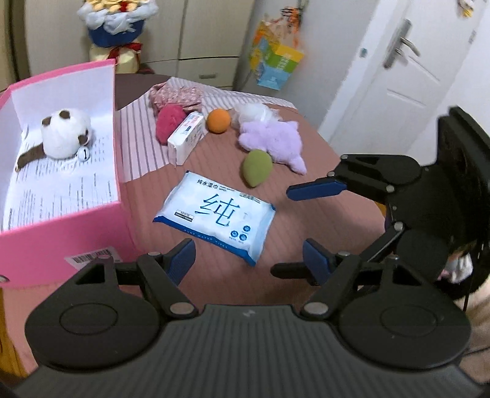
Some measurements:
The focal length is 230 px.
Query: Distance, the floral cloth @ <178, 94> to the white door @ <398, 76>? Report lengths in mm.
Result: About 861 millimeters.
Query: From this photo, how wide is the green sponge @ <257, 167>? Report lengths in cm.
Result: About 4.2 centimeters.
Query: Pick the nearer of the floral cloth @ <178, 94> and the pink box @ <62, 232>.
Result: The pink box.
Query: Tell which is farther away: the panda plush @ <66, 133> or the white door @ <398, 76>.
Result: The white door.
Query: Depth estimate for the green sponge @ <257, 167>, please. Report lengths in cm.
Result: About 30.8 centimeters.
